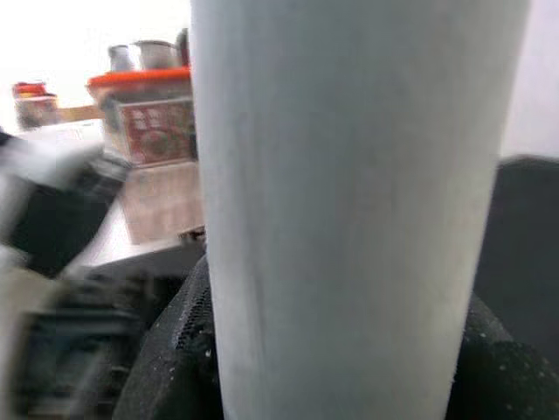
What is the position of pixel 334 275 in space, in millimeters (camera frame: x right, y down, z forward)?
(8, 10, 52)

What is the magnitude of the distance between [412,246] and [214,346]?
0.04 meters

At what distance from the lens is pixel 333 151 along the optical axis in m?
0.05

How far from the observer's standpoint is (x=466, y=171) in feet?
0.16

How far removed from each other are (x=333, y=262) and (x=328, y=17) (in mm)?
32

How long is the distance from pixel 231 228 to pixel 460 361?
4.7 cm

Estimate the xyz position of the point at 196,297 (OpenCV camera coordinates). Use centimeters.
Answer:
(-1.6, 1.8, 6.8)

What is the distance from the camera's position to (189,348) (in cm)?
6.1

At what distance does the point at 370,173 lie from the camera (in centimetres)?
4.6

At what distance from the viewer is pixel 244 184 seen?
0.05 meters

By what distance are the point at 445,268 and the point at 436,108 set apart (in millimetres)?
25

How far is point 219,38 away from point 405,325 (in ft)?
0.17

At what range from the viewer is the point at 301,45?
0.04 m

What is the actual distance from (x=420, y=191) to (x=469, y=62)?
17mm

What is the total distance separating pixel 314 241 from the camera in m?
0.05

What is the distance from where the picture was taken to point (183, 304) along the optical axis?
68 millimetres

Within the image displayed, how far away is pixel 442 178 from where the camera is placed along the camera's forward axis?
0.159 feet

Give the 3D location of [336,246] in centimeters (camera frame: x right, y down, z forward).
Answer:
(0.8, 0.6, 5.0)
